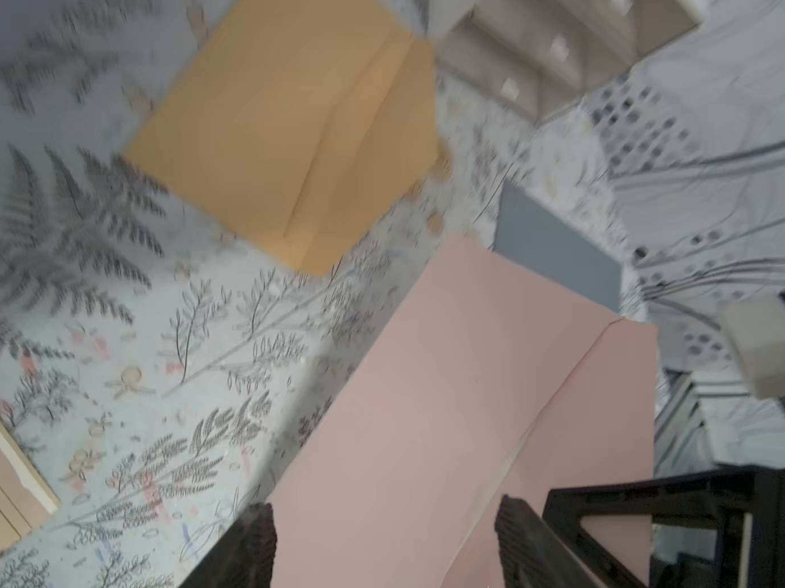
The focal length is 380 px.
Question: In the approach direction, what's the distance between the fingertips and the envelope located at x=288, y=134? I need it in metres. Tell me briefly.
Answer: Approximately 0.212 m.

Question: how far should the hand go to the side and up or down to be in front of the envelope located at x=288, y=134
I need it in metres. Reply in plain English.
Answer: 0.061 m to the left and 0.065 m up in the gripper's frame.

